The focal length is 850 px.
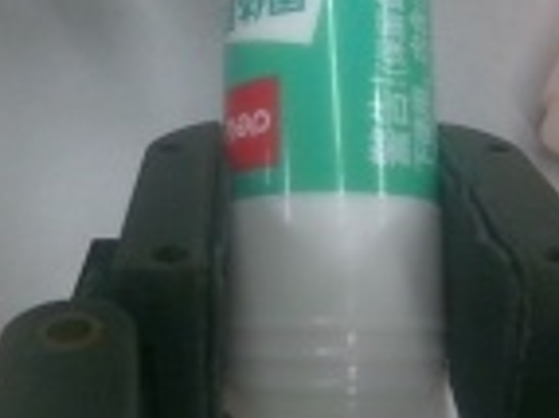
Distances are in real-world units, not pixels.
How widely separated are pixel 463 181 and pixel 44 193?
0.331 ft

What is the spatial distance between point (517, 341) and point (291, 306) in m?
0.019

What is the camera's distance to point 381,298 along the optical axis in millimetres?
77

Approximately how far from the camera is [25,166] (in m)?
0.163

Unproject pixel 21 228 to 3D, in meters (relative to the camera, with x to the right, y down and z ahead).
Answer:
(-0.049, 0.004, 0.161)

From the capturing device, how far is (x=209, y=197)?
0.256 feet

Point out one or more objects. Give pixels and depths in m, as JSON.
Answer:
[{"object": "stick", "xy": [334, 60], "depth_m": 0.077}]

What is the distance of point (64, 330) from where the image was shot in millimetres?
67

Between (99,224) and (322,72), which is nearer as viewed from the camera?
(322,72)

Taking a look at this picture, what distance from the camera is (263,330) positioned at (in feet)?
0.254

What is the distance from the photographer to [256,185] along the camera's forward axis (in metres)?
0.079

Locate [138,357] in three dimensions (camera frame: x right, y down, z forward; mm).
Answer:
(-12, 12, 70)

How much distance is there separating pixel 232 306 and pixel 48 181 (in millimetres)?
92

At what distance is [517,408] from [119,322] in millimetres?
33

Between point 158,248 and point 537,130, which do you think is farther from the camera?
point 537,130

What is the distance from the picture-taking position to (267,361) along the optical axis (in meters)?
0.077

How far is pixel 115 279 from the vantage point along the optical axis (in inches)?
2.70
